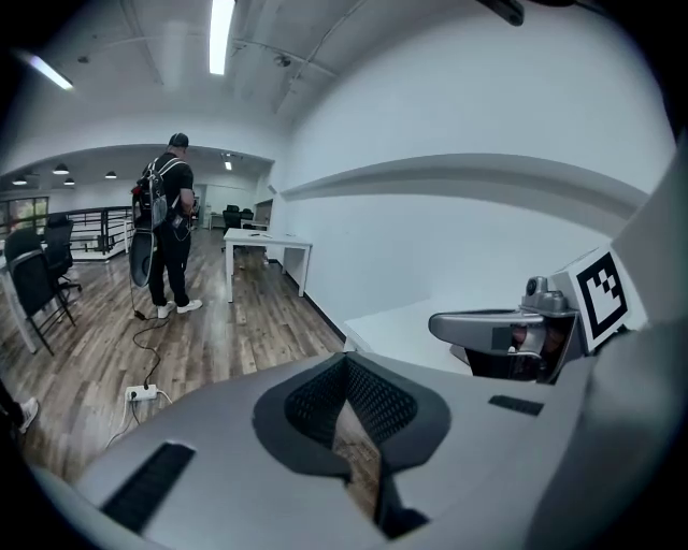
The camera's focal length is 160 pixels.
Compare the depth of the point at (310, 258) and the point at (339, 208). Which is farther? -> the point at (310, 258)
Can you tell how far the point at (331, 214) is from the camera? Give it in m. -> 1.77 metres
Compare the depth of the point at (210, 193) and the point at (490, 221). Which is farther? -> the point at (210, 193)
Is the point at (302, 339) nearer the camera than the point at (225, 281) is? Write 1 for yes and 0 for no. -> 1
